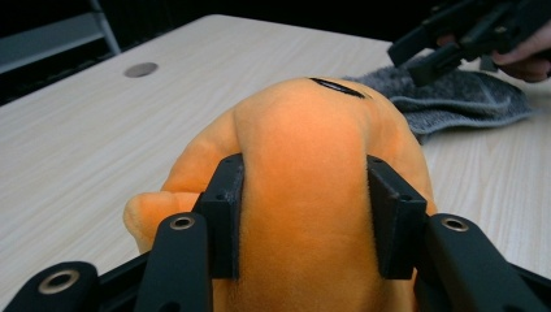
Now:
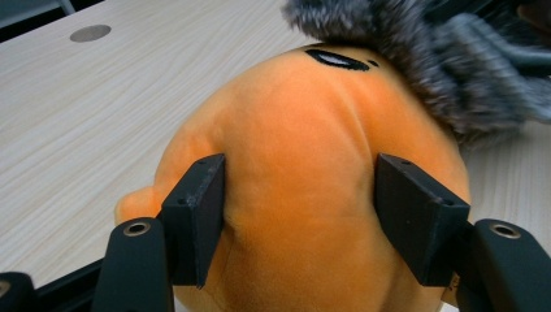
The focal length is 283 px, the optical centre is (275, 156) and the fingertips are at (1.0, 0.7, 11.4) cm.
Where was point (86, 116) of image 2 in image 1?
[140, 141]
